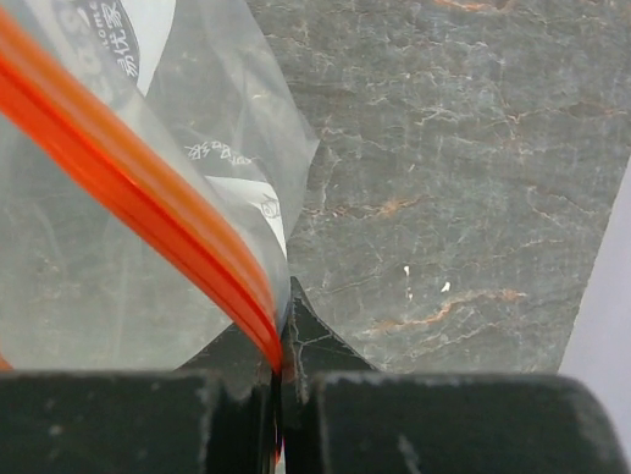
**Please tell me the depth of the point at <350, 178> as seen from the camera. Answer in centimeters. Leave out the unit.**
37.1

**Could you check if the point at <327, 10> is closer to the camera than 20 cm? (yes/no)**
no

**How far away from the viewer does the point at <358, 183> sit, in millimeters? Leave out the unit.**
374

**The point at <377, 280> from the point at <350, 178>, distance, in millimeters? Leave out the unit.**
88

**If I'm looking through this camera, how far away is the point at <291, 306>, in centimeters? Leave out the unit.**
11.8

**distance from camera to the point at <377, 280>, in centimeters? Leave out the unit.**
39.7

